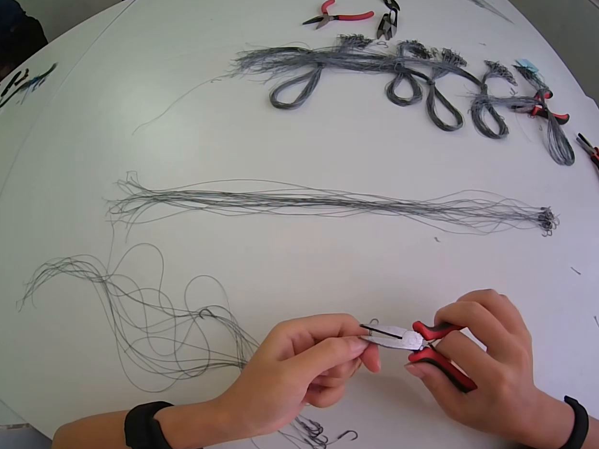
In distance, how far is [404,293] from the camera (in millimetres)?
237

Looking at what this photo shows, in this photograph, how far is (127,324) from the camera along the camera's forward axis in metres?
0.25

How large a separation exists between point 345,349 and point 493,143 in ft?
0.97

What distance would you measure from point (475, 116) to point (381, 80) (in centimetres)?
12.8

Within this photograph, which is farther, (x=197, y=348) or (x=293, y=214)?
(x=293, y=214)

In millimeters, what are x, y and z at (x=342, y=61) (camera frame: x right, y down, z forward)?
(54, -217, 348)

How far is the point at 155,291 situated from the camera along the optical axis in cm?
25.9

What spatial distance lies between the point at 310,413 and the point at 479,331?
14.7 cm

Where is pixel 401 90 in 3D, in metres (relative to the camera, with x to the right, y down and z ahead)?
(0.123, -0.168, 0.325)

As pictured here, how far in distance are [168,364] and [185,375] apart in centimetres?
2.0

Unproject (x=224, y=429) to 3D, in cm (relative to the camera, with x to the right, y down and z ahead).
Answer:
(-5.1, 13.2, 15.5)

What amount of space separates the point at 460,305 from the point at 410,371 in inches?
2.10

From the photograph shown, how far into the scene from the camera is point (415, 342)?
0.544 ft

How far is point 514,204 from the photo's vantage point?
25.8 cm

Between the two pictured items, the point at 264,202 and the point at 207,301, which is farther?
the point at 264,202

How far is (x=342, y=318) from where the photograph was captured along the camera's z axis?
18.4cm

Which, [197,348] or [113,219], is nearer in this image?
[197,348]

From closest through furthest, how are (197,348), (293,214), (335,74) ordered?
(197,348)
(293,214)
(335,74)

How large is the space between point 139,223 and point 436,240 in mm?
304

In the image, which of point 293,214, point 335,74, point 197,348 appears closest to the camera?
point 197,348

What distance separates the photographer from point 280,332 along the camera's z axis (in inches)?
7.14

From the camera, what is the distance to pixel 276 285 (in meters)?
0.25

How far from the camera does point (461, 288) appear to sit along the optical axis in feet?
0.78
